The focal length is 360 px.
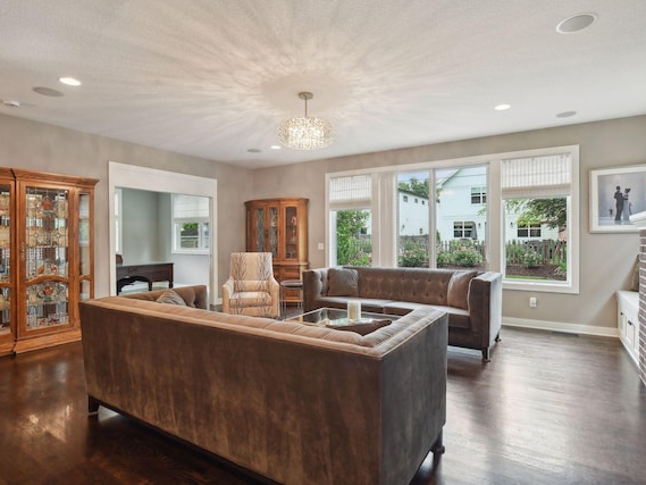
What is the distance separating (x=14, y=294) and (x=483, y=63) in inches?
204

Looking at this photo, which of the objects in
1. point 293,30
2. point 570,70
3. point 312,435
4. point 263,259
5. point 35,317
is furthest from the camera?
point 263,259

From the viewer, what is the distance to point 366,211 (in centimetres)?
613

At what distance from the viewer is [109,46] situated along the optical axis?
2.64 meters

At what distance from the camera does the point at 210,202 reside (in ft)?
21.6

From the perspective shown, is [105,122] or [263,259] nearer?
[105,122]

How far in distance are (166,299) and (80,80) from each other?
2.23 m

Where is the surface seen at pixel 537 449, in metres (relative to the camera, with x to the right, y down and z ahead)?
(1.25, 1.21, 2.07)

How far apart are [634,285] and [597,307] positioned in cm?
45

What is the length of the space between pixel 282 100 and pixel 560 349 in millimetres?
3982

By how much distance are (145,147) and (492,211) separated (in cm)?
520

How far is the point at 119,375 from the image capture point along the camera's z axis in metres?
2.26

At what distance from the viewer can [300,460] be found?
5.03ft

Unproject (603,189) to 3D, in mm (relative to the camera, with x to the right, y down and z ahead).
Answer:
(3452, -656, 4341)

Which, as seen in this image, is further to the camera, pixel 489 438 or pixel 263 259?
pixel 263 259

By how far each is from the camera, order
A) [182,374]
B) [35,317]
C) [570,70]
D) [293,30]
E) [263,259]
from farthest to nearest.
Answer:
[263,259] → [35,317] → [570,70] → [293,30] → [182,374]

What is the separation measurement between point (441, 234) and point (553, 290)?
1.64 metres

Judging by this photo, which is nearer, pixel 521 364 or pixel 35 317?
pixel 521 364

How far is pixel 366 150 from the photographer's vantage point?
582 centimetres

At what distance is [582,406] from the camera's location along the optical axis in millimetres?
2576

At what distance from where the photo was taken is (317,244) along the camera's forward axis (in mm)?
6530

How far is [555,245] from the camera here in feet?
15.5

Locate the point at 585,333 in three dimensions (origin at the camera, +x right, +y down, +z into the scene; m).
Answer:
(3.29, 1.14, 4.43)
